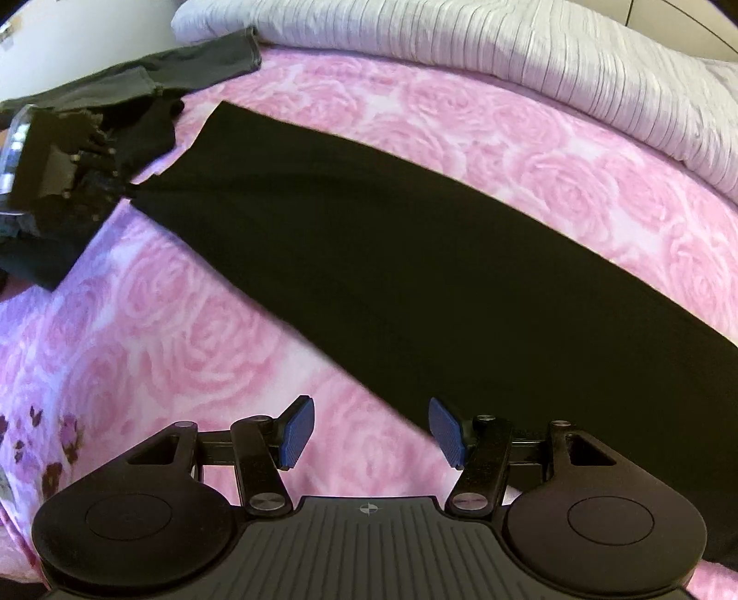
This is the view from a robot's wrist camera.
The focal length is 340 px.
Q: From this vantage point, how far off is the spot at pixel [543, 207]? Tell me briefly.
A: Estimated at 287 mm.
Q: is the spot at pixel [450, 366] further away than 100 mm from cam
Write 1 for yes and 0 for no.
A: 1
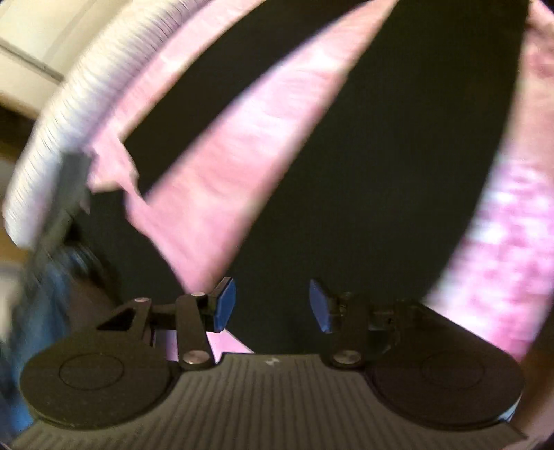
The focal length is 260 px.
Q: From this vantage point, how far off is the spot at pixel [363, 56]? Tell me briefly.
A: Estimated at 244 mm.
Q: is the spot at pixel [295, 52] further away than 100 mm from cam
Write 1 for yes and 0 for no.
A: 1
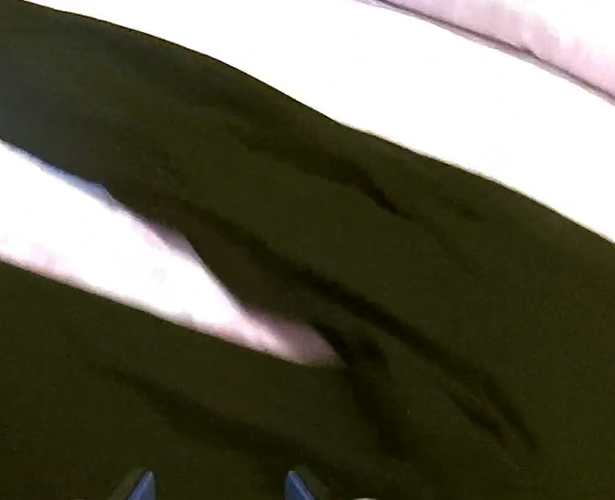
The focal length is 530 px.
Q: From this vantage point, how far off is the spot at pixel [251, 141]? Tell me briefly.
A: Estimated at 391 mm.
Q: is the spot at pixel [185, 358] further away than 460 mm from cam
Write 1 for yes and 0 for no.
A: 0
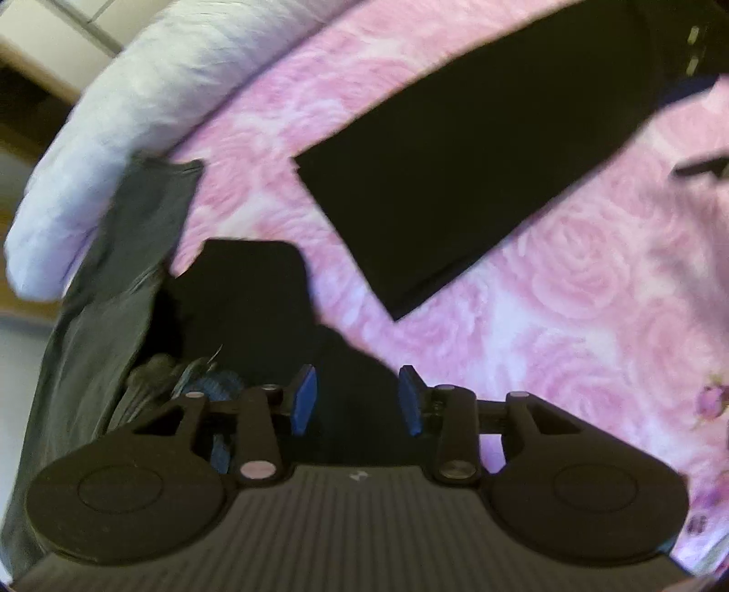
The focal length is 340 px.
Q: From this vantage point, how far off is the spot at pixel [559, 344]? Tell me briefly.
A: Estimated at 229 mm.
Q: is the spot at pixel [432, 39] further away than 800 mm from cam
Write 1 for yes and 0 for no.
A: 0
